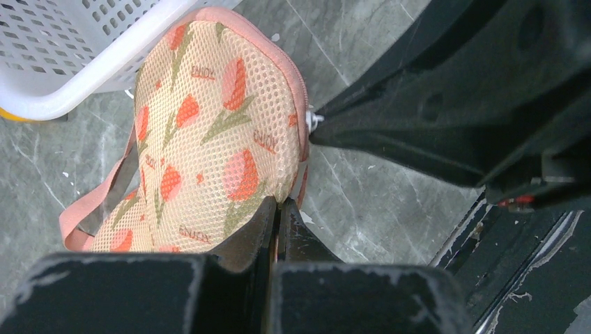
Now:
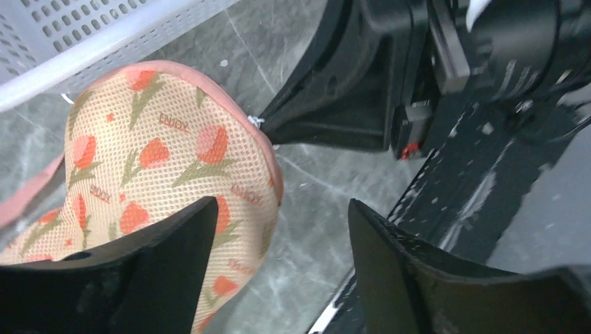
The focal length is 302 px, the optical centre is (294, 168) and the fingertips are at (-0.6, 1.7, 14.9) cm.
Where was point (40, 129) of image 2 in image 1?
[111, 126]
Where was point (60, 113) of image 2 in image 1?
[126, 109]
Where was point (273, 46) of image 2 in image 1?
[329, 10]
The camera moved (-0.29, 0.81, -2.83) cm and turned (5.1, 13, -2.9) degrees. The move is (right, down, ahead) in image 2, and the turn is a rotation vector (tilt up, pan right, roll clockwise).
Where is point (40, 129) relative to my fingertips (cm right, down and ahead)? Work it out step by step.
Match in image 1: (111, 126)
Lens distortion: small
With the camera's turn undone = (111, 126) rotated by (-5.1, -13, 2.9) degrees = (5, 135)
Parallax in x = 5 − 40 = -35 px
Pixels from centre = 5 − 294 = -289 px
Depth = (focal length × move right − pixels from centre × move ahead) / parallax = (302 × (-0.29) − (-289) × (-2.83)) / (-35) = (-87.58 − 817.87) / (-35) = -905.45 / (-35) = 25.9 cm
Right of the camera ≈ -22.1 cm
Down from the camera ≈ -3.4 cm
Offset = (right, down, depth) − fingertips = (-22.1, -3.4, 25.9) − (-0.6, 1.7, 14.9) = (-21.5, -5.1, 11.0) cm
Is that point where the fingertips would close? no
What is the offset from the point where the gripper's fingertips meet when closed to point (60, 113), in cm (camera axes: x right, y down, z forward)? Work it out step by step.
Match in image 1: (126, 109)
Lens distortion: small
With the camera's turn undone = (126, 109) rotated by (-5.1, -13, 2.9) degrees = (29, 117)
Parallax in x = 29 − 60 = -31 px
Pixels from centre = 29 − 294 = -265 px
Depth = (focal length × move right − pixels from centre × move ahead) / parallax = (302 × (-0.29) − (-265) × (-2.83)) / (-31) = (-87.58 − 749.95) / (-31) = -837.53 / (-31) = 27.0 cm
Right of the camera ≈ -21.2 cm
Down from the camera ≈ -5.0 cm
Offset = (right, down, depth) − fingertips = (-21.2, -5.0, 27.0) − (-0.6, 1.7, 14.9) = (-20.6, -6.7, 12.1) cm
Is that point where the fingertips would close? no
